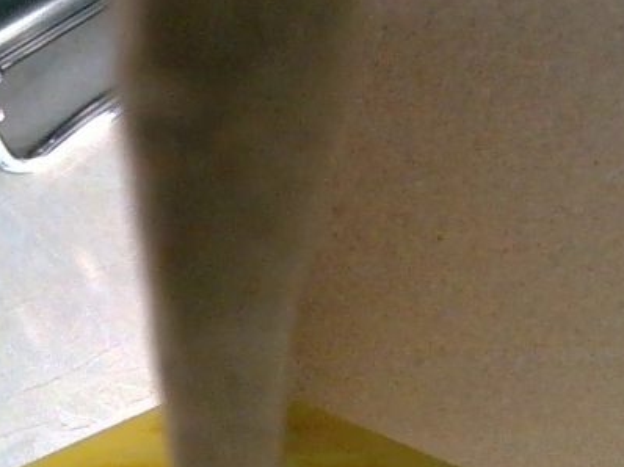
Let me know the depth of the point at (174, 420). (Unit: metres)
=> 0.079
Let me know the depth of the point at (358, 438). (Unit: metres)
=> 0.077
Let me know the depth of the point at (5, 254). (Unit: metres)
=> 0.232
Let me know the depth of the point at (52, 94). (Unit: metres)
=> 0.235
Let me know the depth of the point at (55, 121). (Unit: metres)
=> 0.236
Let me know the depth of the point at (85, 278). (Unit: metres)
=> 0.247
